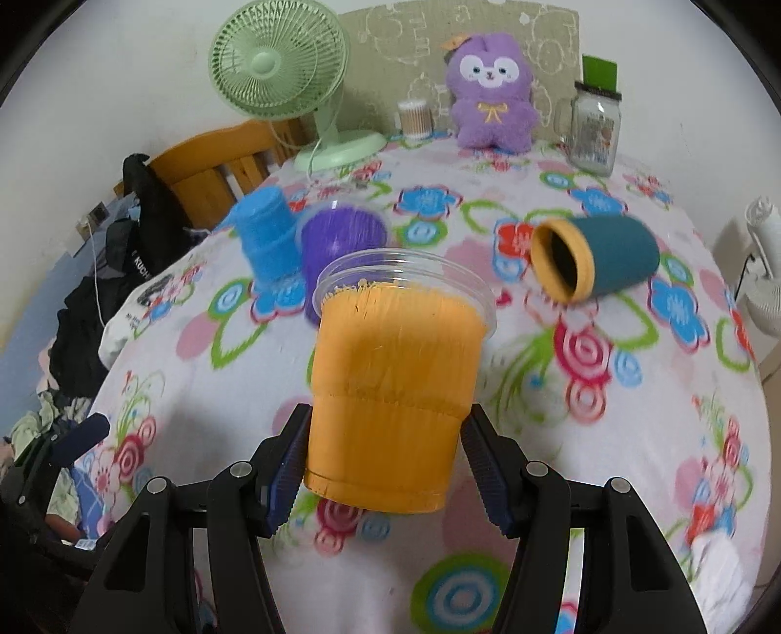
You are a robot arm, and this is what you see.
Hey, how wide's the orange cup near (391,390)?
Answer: 2.2 inches
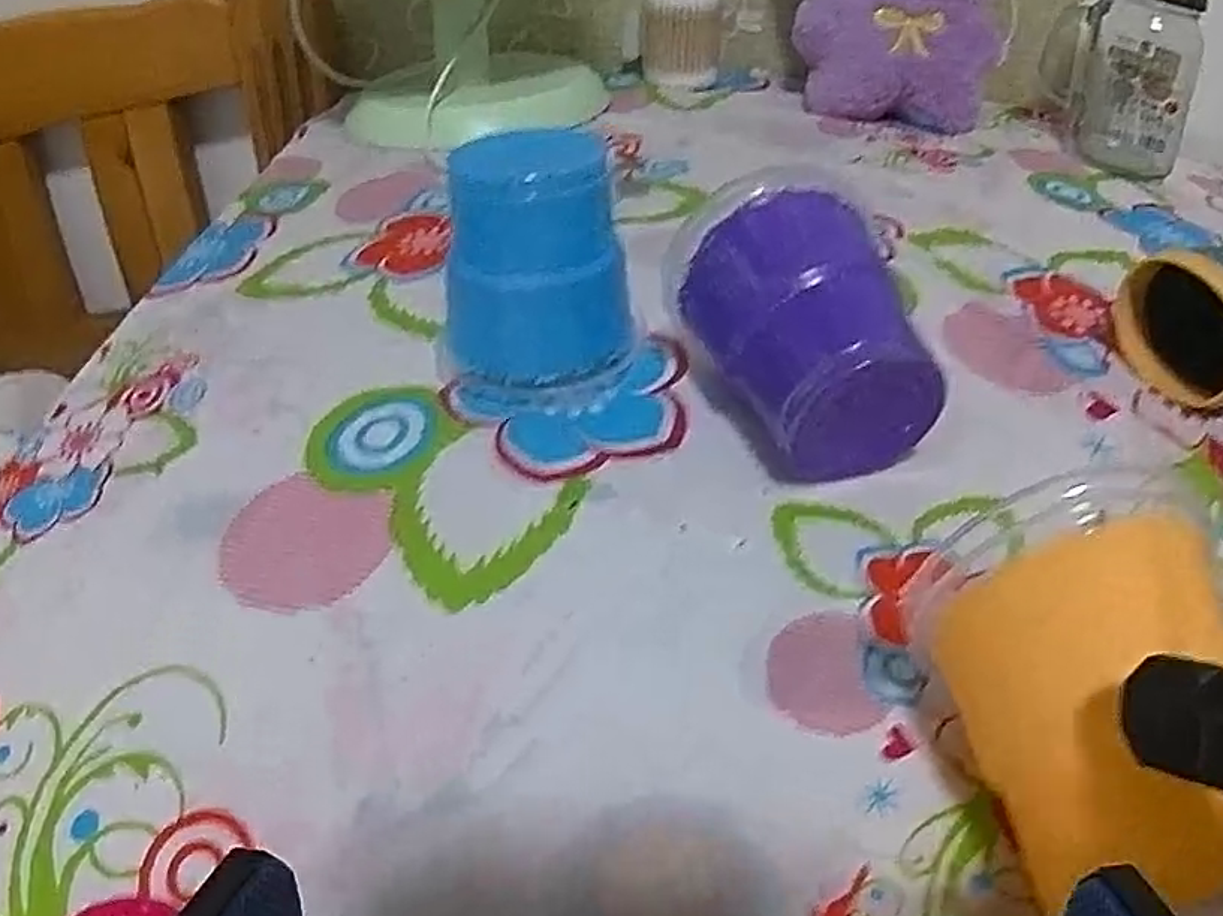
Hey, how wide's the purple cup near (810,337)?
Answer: 2.4 inches
